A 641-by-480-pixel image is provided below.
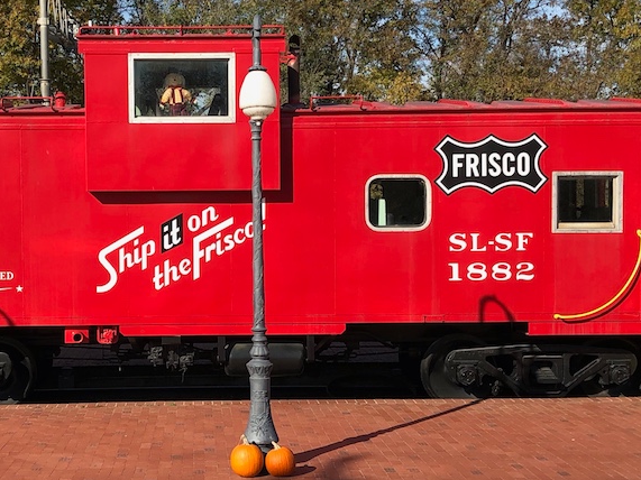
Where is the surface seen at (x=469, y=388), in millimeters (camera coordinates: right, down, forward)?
(1767, 1788, 11427)

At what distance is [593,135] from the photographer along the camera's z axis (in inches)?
438

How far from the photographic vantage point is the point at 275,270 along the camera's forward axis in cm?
1058

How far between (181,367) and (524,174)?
15.0 ft

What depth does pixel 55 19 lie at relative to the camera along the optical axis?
21918 mm

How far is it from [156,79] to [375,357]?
456cm

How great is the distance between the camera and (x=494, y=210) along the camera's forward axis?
10.9 metres

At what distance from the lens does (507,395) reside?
1184 cm

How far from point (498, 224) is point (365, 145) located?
1789mm

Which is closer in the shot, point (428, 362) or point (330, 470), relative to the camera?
point (330, 470)

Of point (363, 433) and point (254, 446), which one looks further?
point (363, 433)

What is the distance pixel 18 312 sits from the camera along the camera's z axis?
10.2 meters

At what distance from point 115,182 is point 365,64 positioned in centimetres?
1952

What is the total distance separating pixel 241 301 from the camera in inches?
417

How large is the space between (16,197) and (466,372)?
18.7ft

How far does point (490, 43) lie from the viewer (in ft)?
104

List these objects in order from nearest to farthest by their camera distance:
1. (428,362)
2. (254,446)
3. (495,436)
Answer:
1. (254,446)
2. (495,436)
3. (428,362)

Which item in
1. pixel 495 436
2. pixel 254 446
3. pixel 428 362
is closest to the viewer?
pixel 254 446

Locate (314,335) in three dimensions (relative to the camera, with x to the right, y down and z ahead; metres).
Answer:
(-0.08, 1.14, 11.08)

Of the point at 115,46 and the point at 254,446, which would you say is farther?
the point at 115,46

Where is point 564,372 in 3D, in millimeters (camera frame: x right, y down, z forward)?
(2902, 1605, 11607)

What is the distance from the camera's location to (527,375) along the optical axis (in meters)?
11.7

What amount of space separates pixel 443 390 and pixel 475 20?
2238 cm
